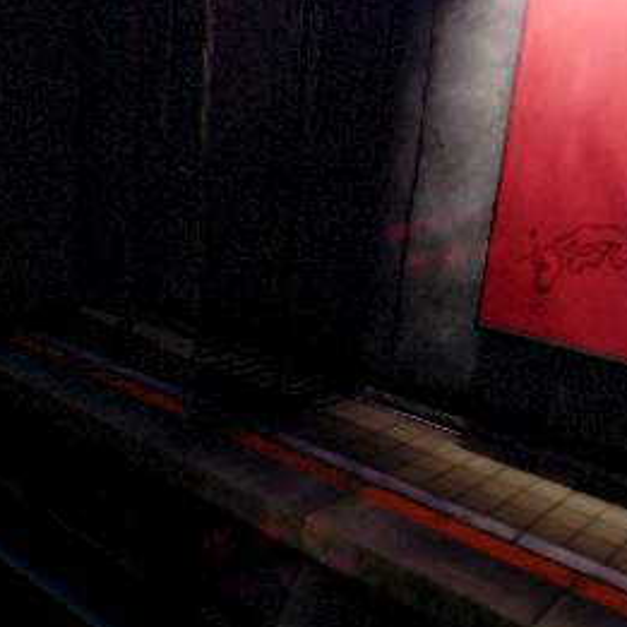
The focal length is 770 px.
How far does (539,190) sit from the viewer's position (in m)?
6.68

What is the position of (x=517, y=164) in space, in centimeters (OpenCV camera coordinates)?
(184, -129, 679)

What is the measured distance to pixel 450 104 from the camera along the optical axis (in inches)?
312

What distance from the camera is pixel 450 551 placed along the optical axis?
18.7ft

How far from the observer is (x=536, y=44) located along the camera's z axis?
6565 millimetres

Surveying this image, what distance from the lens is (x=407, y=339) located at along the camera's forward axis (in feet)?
28.2

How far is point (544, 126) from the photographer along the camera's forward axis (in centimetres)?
659

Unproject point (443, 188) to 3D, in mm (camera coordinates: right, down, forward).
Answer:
(1408, -1283, 8114)

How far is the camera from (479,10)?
24.9 ft

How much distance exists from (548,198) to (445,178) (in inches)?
64.6

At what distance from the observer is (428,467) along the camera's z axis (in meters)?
7.16

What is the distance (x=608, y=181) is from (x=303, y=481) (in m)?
3.63

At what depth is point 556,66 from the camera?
21.2 ft

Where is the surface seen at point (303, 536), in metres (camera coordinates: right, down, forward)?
(-0.05, 1.83, 6.13)
